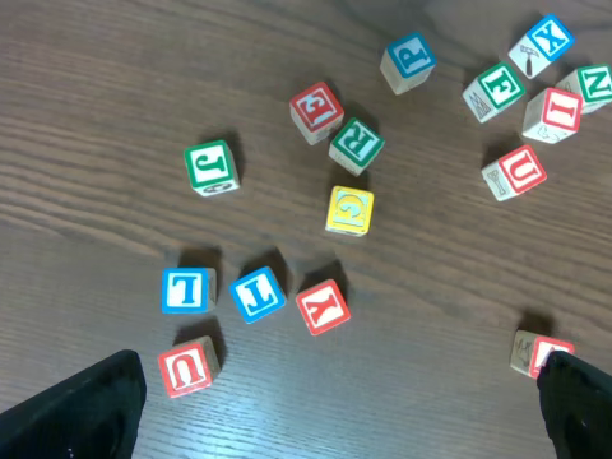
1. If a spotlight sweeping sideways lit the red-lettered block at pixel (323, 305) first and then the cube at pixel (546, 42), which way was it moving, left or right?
Right
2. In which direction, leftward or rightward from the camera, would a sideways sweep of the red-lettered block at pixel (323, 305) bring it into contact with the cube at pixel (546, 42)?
Rightward
